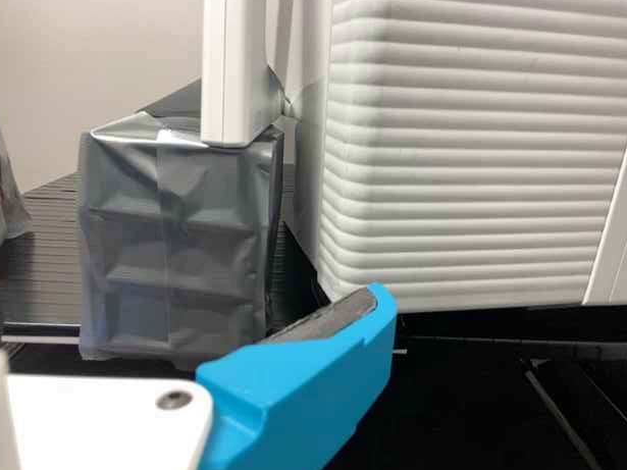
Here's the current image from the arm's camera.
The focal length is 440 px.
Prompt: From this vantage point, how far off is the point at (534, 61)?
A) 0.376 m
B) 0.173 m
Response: B

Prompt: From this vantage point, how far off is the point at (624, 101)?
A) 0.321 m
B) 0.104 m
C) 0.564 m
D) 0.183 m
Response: D

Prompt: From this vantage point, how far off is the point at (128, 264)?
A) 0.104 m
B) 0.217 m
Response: B

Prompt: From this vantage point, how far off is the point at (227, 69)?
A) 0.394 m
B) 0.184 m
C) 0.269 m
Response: B

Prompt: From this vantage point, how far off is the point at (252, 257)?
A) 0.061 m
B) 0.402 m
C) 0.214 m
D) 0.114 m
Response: C

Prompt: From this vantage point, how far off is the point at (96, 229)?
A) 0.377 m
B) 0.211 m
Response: B

